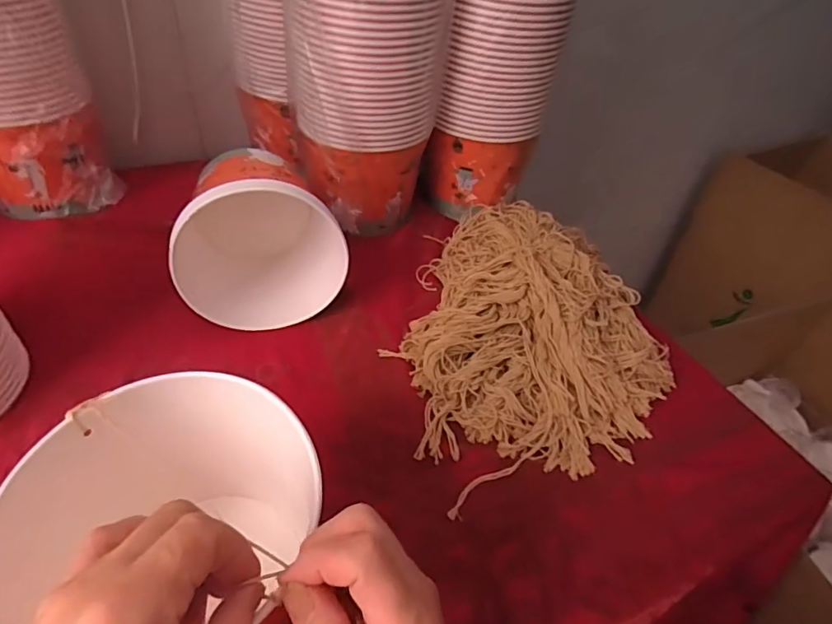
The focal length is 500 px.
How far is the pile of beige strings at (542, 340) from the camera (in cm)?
53.2
